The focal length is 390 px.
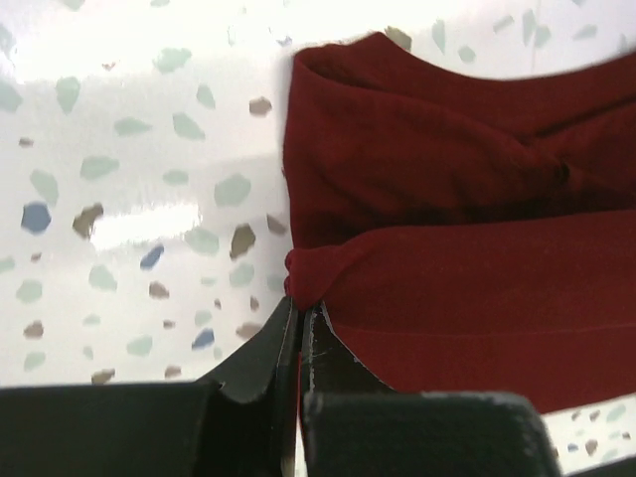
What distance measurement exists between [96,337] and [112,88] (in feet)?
0.428

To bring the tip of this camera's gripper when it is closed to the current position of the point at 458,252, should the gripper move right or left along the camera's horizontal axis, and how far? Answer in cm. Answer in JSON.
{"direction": "right", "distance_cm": 6.3}

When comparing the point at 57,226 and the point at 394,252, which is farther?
the point at 57,226

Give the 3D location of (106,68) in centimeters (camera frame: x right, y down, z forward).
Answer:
(-9.1, -7.3, 16.1)

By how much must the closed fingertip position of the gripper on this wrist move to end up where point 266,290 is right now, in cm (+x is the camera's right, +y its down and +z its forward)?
(-2.4, 0.3, 7.0)

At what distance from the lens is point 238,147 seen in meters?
0.184

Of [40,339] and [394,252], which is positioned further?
[40,339]

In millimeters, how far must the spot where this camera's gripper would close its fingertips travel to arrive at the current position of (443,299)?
64

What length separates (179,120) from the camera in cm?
17.4

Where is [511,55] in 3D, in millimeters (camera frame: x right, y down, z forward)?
(93, -93, 191)

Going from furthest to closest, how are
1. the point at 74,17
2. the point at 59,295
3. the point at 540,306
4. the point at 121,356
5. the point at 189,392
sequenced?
the point at 121,356 → the point at 59,295 → the point at 540,306 → the point at 74,17 → the point at 189,392

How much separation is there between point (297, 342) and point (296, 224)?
0.108 meters

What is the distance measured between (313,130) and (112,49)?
0.091 metres

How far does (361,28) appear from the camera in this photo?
0.173 m

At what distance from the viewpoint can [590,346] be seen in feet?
0.825

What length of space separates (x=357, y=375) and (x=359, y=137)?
0.449ft

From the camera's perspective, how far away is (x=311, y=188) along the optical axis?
19.6 cm

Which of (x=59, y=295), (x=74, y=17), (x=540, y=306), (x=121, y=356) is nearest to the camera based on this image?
(x=74, y=17)

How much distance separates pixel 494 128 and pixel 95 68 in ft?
0.620

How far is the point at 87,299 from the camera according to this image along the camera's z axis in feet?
0.655

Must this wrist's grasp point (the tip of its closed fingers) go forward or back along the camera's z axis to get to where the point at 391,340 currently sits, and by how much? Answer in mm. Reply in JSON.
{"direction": "forward", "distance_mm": 65}

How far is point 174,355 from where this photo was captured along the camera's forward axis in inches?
8.79

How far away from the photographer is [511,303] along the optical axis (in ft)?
0.570

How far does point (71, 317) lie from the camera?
202 millimetres

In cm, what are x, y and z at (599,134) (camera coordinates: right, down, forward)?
(15.3, -5.9, 21.3)

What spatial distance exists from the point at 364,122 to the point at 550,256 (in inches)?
4.03

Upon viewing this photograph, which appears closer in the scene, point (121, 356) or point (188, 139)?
point (188, 139)
